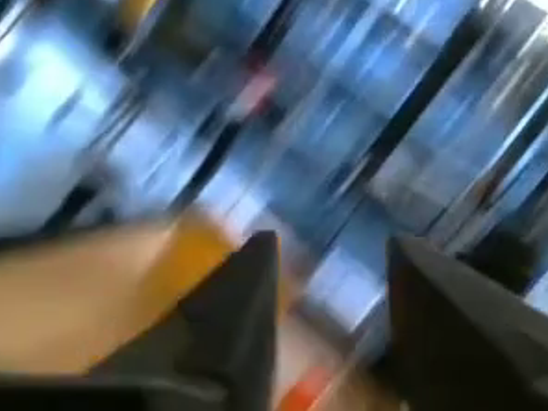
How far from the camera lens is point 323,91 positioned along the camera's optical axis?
349.7 centimetres

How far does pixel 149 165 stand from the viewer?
3329mm

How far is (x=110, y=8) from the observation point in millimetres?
2344

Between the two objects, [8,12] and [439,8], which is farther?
[439,8]

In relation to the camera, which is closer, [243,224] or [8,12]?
[8,12]

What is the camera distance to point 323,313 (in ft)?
2.694

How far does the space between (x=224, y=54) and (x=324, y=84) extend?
54.70 inches

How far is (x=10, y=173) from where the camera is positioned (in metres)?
2.474

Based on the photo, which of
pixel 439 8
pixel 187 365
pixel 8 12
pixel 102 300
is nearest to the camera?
pixel 187 365

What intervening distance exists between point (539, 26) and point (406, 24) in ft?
2.283

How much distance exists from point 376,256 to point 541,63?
1.338 meters

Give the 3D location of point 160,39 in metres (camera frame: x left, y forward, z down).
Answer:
(0.434, 2.238, -0.633)

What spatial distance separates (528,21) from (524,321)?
3.439 metres

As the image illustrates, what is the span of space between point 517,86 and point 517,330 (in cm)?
334.0

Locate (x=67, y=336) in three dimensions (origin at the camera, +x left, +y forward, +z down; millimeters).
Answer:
(179, 526, 112)

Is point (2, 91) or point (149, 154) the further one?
point (149, 154)

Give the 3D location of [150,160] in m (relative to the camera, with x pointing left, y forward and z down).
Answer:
(0.704, 3.408, -0.263)

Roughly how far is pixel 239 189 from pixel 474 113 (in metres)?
1.381

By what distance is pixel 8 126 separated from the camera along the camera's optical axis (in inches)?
110.09

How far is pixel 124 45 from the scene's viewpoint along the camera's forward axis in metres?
3.171

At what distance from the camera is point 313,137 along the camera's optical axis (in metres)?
3.552

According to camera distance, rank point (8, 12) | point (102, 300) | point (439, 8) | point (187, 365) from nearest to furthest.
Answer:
point (187, 365), point (102, 300), point (8, 12), point (439, 8)

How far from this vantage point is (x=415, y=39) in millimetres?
3312
